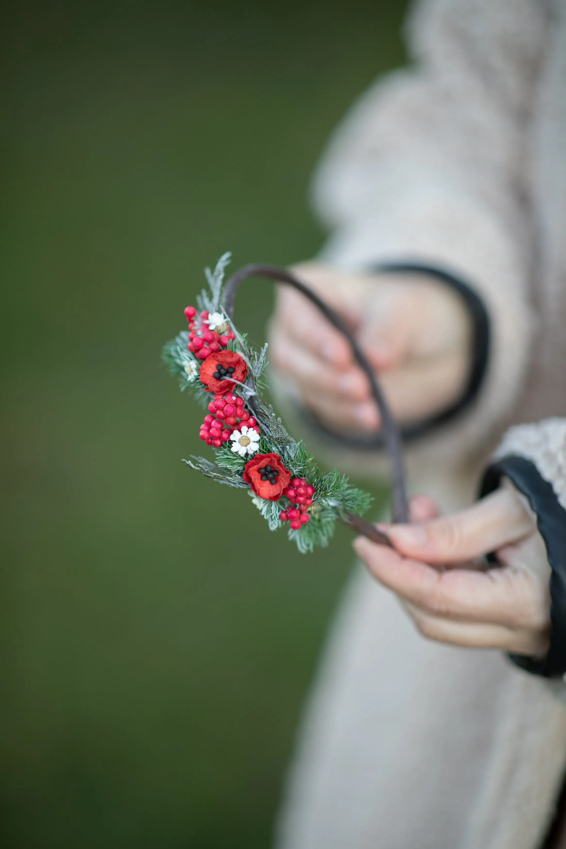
| the flower crown range from camera | 30.8 centimeters |
| real distance the flower crown located at (257, 424) to the dark brown wire loop located at (373, 384) | 13.2 centimeters |
